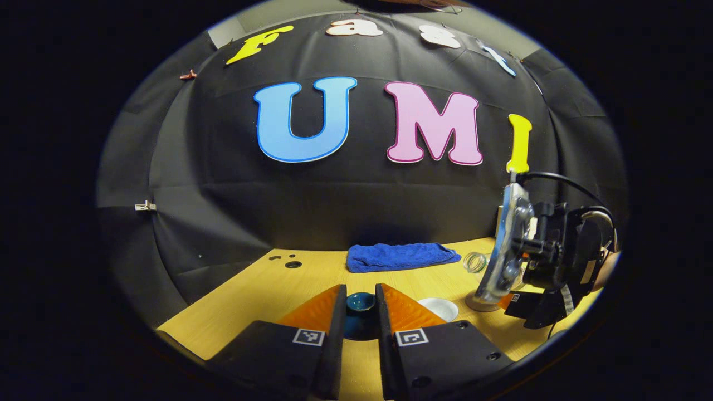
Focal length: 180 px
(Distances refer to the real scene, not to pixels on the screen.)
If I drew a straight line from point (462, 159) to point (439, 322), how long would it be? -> 59.5 cm
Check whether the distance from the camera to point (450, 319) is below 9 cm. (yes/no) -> No
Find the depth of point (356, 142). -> 49.5 cm
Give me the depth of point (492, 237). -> 64.0 cm
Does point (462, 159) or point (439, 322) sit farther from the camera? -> Point (462, 159)
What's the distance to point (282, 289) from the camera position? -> 35.7 cm
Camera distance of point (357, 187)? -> 54.1 cm
